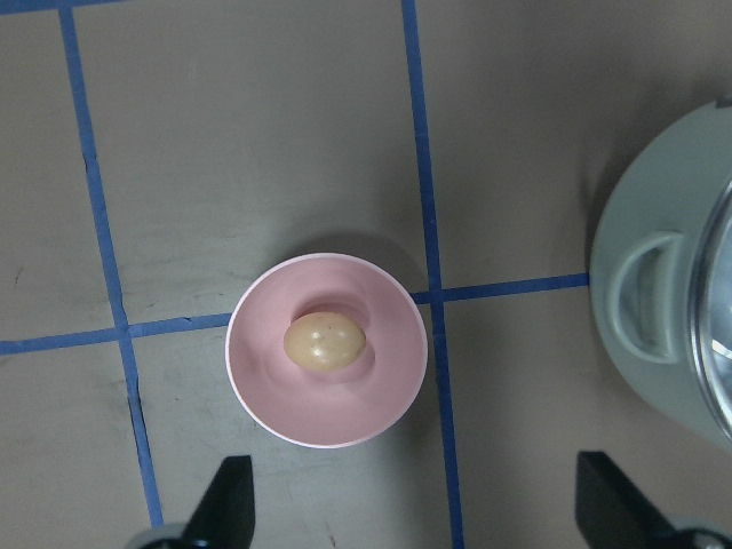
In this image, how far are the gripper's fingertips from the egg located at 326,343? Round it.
20 centimeters
